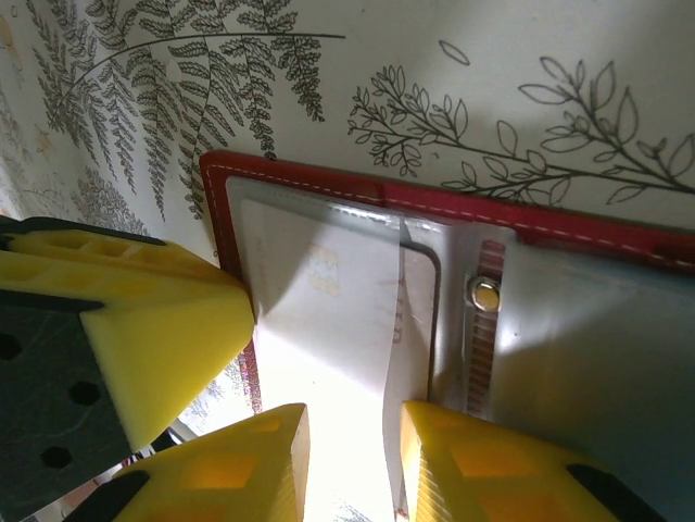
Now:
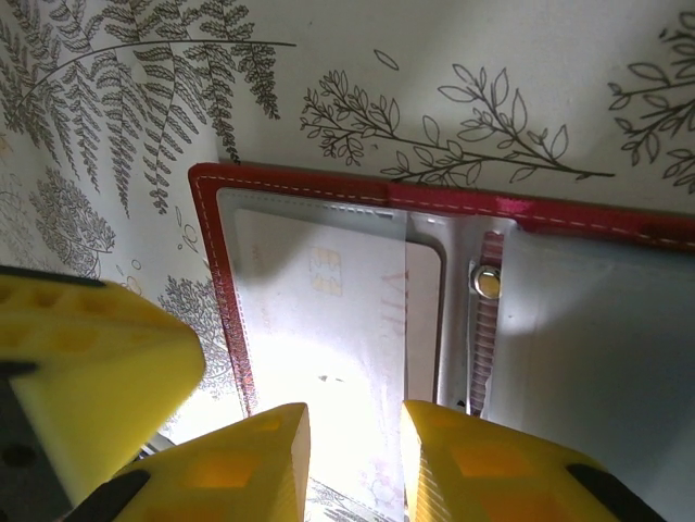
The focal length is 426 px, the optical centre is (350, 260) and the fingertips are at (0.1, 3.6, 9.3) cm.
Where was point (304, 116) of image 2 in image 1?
[352, 119]
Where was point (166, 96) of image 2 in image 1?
[201, 95]
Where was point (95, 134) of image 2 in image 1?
[130, 134]
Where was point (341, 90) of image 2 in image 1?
[397, 89]
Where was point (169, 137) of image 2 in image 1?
[205, 139]
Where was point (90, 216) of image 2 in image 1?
[128, 218]
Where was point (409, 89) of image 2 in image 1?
[482, 88]
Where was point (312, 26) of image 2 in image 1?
[364, 14]
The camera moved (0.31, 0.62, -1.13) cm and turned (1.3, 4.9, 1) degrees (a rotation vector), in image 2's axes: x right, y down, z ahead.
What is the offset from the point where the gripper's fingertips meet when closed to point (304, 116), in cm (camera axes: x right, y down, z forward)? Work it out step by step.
In image 1: (352, 119)
Lens distortion: small
With the camera's turn undone = (352, 119) rotated by (-1.3, -4.9, -1) degrees = (313, 129)
Disparity in y = 129 − 116 = 13 px
Pixels from centre = 129 − 260 = -131 px
Depth = (focal length × move down − pixels from centre × move ahead) ÷ disparity = (426 × 0.62 − (-131) × (-1.13)) ÷ 13 = (264.12 − 148.03) ÷ 13 = 116.09 ÷ 13 = 8.9 cm
Right of the camera = (x − centre x) × depth ÷ focal length = (304 − 350) × 8.9 ÷ 426 = -1.0 cm
Down from the camera = (y − centre y) × depth ÷ focal length = (116 − 260) × 8.9 ÷ 426 = -3.0 cm
From the fingertips = (right, down, depth) − fingertips = (-1.0, -3.0, 8.9) − (0.1, 3.6, 9.3) = (-1.1, -6.6, -0.4) cm
Would closing now pinch that exact spot? no
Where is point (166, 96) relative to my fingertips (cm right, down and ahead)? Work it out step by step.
In image 1: (201, 95)
Lens distortion: small
With the camera's turn undone = (201, 95) rotated by (-1.3, -4.9, -1) degrees = (157, 104)
Disparity in x = 157 − 166 = -9 px, too small to triangulate
Estimated depth ≈ 11.4 cm
Right of the camera = (x − centre x) × depth ÷ focal length = (166 − 350) × 11.4 ÷ 426 = -4.9 cm
Down from the camera = (y − centre y) × depth ÷ focal length = (96 − 260) × 11.4 ÷ 426 = -4.4 cm
From the fingertips = (right, down, depth) − fingertips = (-4.9, -4.4, 11.4) − (0.1, 3.6, 9.3) = (-5.0, -8.0, 2.1) cm
Would closing now pinch that exact spot? no
